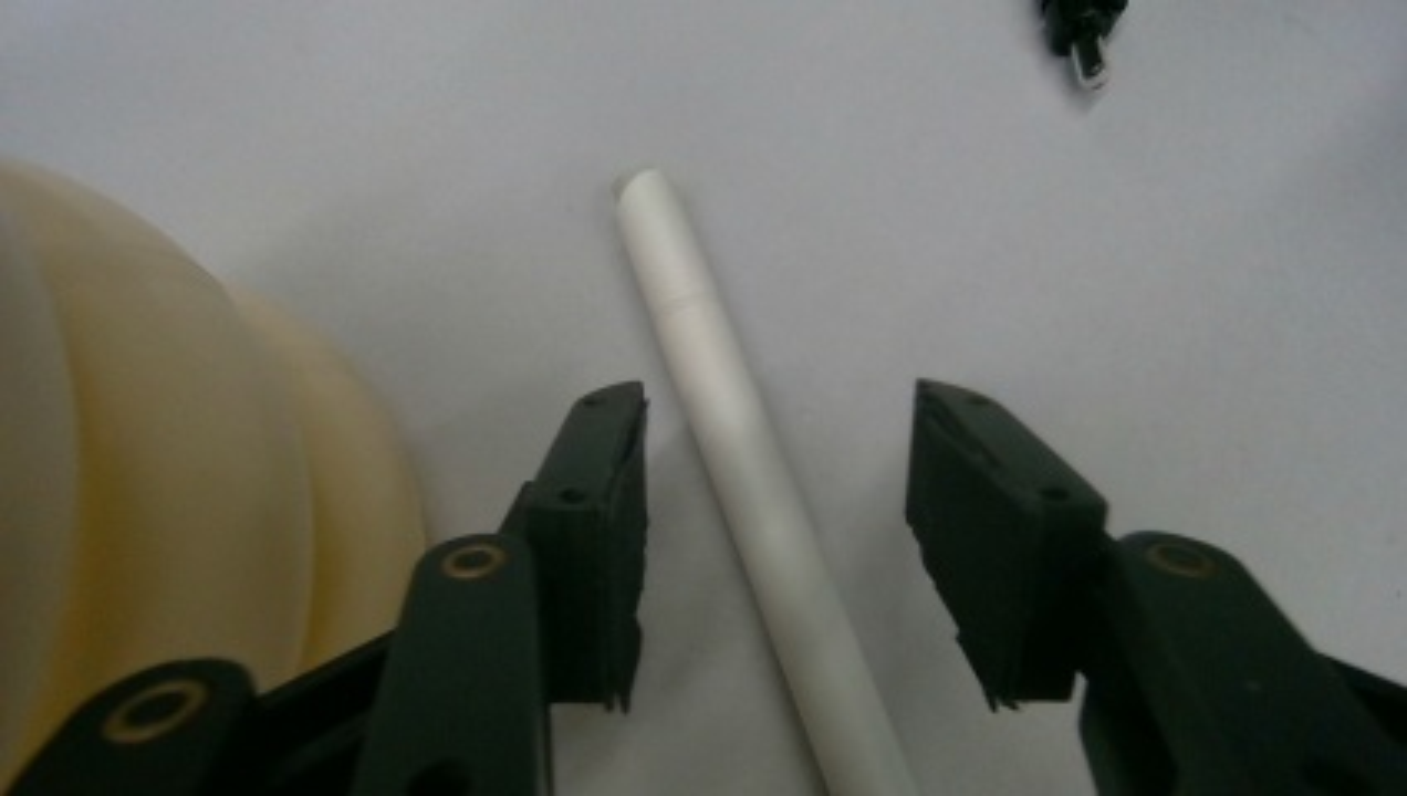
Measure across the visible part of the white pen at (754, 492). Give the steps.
True size ~ 1.2 cm
Edges: (723, 505), (790, 478)
Size in pixels = sqrt((790 - 723)**2 + (505 - 478)**2) = 72 px
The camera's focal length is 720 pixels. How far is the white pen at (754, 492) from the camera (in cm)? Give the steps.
Distance from the camera = focal length * true size / size in pixels = 720 * 1.2 / 72 = 12.0 cm
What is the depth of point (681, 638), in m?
0.119
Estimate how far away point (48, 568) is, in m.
0.049
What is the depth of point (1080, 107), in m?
0.145
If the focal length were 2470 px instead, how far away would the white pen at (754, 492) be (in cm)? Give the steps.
Distance from the camera = focal length * true size / size in pixels = 2470 * 1.2 / 72 = 41.2 cm
